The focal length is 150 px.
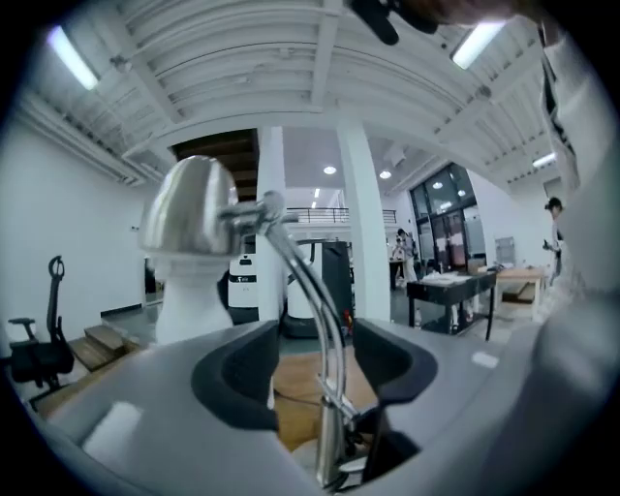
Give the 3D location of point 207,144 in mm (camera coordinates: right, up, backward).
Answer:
(-1413, 1383, -1470)

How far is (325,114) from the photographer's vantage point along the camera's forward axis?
1220 mm

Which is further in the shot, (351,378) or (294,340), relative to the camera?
(294,340)

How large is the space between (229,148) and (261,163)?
80.8 centimetres

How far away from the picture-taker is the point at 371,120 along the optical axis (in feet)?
4.25

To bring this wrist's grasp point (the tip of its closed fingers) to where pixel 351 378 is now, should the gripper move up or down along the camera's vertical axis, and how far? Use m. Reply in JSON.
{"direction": "down", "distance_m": 0.355}

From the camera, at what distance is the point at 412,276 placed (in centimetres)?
308.6

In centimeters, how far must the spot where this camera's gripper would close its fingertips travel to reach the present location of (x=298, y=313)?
142.6

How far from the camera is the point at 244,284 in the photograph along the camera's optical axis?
1.74 metres

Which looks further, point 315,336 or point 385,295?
point 315,336

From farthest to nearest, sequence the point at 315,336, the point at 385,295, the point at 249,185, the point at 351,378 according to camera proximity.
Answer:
the point at 249,185 > the point at 315,336 > the point at 385,295 > the point at 351,378

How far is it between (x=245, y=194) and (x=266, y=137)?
1011 mm

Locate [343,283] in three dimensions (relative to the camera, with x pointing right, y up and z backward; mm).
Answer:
(323, -381, -1488)

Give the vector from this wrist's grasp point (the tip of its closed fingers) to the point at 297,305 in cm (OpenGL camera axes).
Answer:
(-15.7, -53.8, -129.6)

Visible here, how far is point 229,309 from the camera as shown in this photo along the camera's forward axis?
167.6 centimetres

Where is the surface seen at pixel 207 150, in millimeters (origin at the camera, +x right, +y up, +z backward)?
(-1460, 1348, -1548)

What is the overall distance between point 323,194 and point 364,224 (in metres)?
3.63

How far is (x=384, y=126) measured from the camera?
1.36 m

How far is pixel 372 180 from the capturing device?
1158mm

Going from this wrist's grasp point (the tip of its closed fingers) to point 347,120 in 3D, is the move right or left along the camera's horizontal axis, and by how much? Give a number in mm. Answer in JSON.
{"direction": "right", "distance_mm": 360}

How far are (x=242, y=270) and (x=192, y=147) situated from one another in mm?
1884

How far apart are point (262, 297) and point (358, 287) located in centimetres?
83.8

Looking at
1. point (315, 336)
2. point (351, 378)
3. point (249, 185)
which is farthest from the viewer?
point (249, 185)

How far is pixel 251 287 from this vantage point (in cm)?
173.2

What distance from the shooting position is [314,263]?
148.1 centimetres

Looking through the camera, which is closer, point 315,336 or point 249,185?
point 315,336

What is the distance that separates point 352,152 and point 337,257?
104.1 cm
